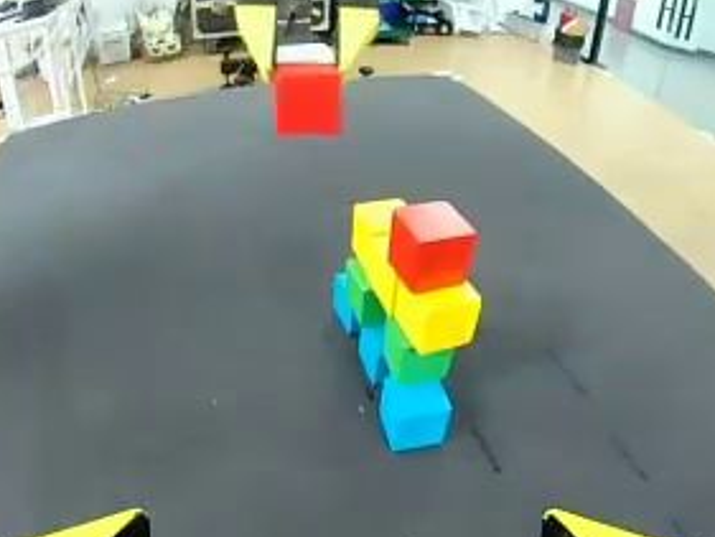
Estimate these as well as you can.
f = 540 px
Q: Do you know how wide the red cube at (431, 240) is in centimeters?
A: It's about 4 centimeters across.
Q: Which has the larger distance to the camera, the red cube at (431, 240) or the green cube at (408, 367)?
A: I'd go with the green cube.
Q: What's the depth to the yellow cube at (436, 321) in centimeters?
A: That's 25 centimeters.
